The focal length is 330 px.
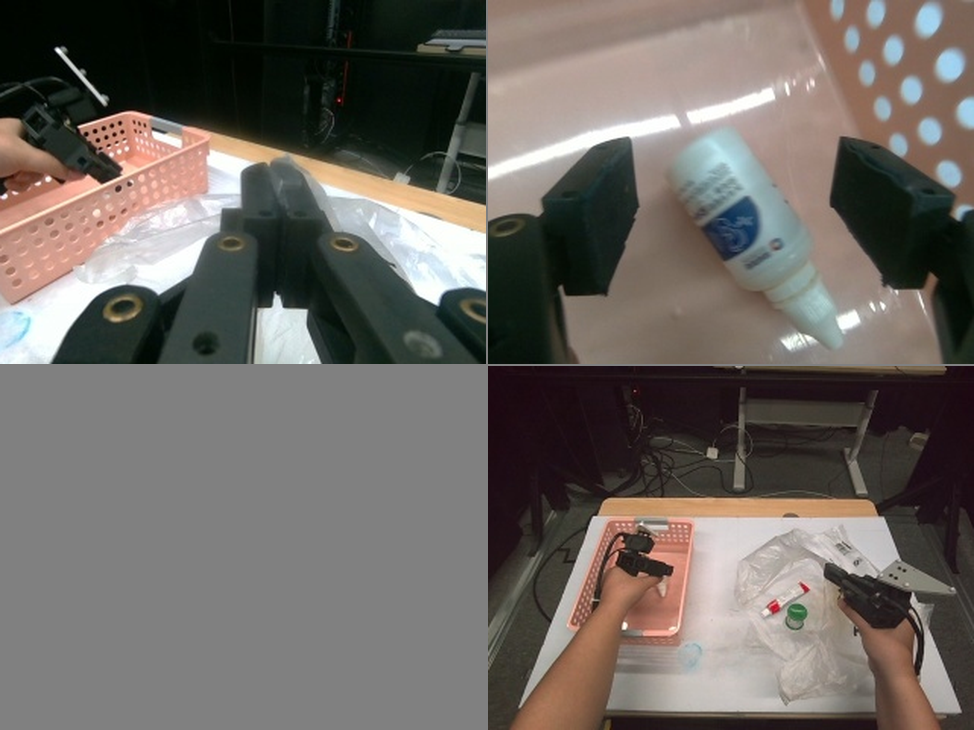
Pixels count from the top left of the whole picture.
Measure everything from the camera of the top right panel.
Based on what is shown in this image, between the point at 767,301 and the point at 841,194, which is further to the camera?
the point at 767,301

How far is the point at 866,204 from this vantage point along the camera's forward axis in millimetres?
90

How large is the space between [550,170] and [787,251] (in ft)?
0.31

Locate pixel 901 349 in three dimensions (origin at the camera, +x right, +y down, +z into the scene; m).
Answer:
(0.068, 0.067, 0.134)

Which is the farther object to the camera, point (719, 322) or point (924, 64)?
point (719, 322)

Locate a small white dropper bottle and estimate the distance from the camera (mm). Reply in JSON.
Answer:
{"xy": [740, 228], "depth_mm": 103}

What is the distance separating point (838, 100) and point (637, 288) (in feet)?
0.37

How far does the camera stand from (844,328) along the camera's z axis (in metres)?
0.13

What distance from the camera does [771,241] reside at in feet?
0.34

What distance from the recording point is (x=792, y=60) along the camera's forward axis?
0.478ft

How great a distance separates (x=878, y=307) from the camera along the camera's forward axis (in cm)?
13.5

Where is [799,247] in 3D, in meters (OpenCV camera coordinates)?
(0.022, 0.021, 0.105)

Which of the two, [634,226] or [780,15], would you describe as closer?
[634,226]

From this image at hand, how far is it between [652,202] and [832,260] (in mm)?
75

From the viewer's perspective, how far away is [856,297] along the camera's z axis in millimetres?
134

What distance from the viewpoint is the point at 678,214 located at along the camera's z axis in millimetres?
129

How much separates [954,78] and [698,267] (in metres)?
0.10

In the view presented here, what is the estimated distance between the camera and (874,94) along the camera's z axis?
0.13 meters
